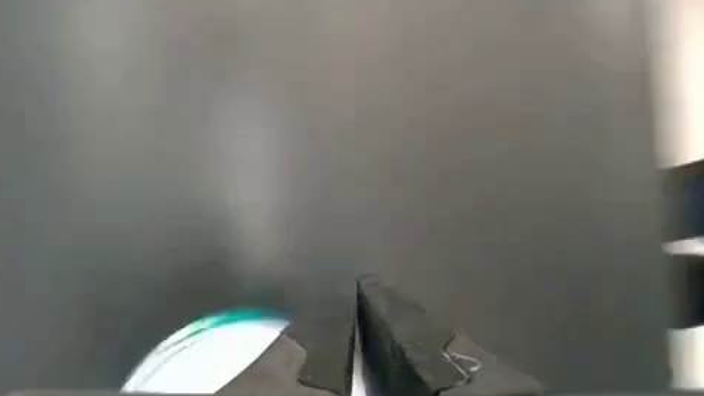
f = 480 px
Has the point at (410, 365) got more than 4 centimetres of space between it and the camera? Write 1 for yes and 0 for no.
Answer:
1
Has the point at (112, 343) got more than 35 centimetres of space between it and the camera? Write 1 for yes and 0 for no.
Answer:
0
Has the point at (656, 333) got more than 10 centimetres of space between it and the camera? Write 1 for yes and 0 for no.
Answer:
1
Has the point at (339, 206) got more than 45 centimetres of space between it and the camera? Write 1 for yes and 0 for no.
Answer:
0
